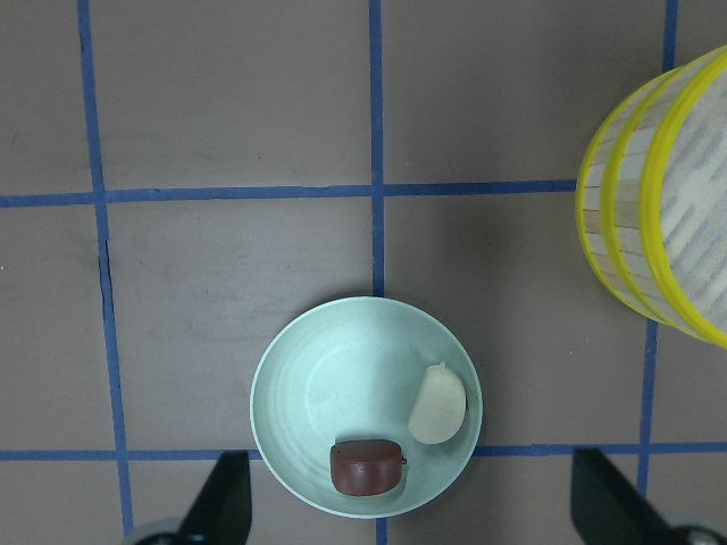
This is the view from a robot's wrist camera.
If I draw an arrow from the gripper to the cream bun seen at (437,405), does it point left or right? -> right
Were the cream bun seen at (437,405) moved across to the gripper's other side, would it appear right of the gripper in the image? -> no
